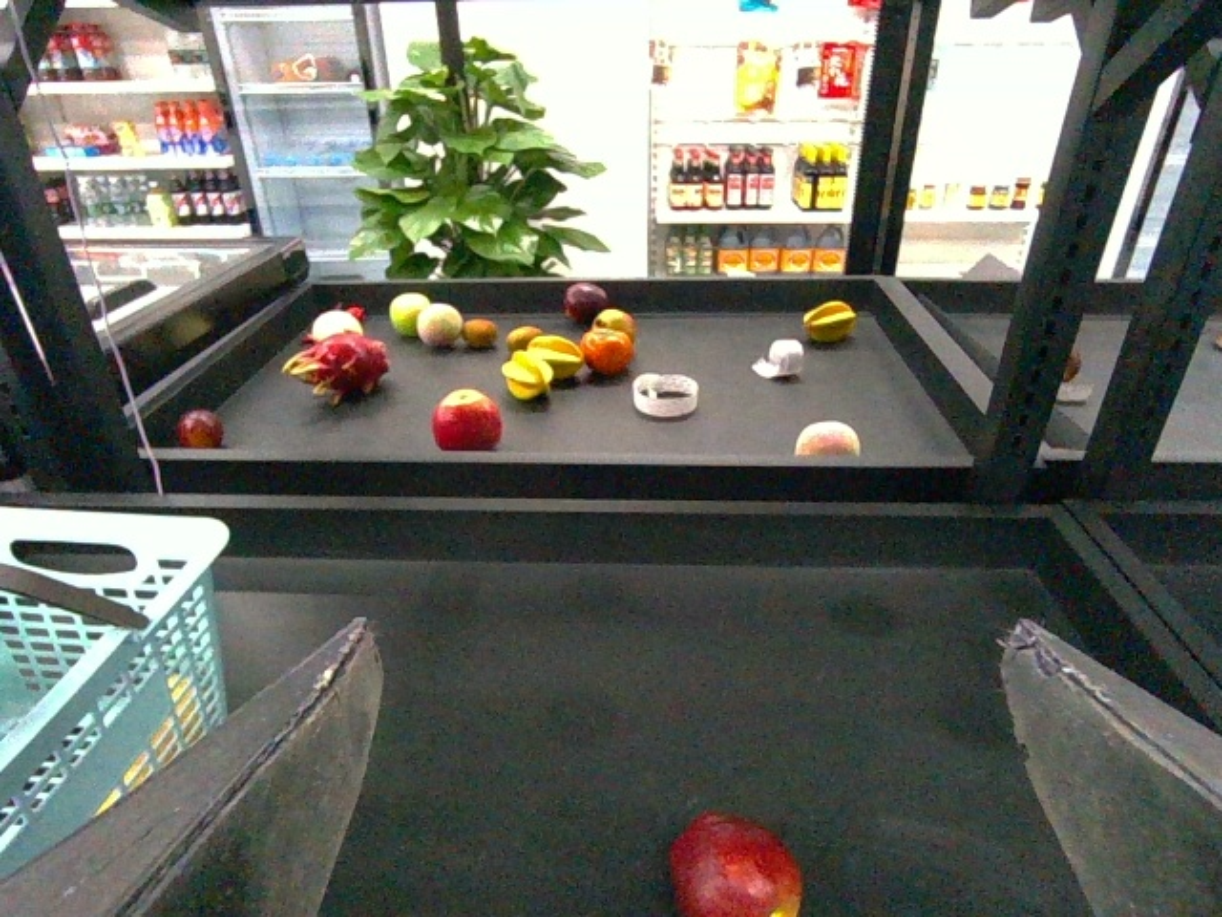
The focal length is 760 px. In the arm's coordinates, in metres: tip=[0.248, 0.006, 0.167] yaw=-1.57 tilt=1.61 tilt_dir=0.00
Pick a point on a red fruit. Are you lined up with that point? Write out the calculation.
Red fruit: pixel (736, 870)
Going straight down, the gripper lands: below the picture
Error right in the picture ≈ 0.058 m
Error up in the picture ≈ 0.222 m
Picture right, in the arm's axes = (cos(yaw), sin(yaw)) = (cos(-1.57), sin(-1.57)) = (0.001, -1.000)
Picture up, in the arm's axes = (-sin(yaw), cos(yaw)) = (1.000, 0.001)
Move = error right × picture right + error up × picture up = 0.058 × (0.001, -1.000) + 0.222 × (1.000, 0.001) = (0.222, -0.058) m
New position = tip + move = (0.248, 0.006) + (0.222, -0.058) = (0.470, -0.052) m
Length of the move = √(0.222² + (-0.058)²) = 0.229 m
Lined up (within 0.02 m)? 0.229 ≥ 0.02, so no
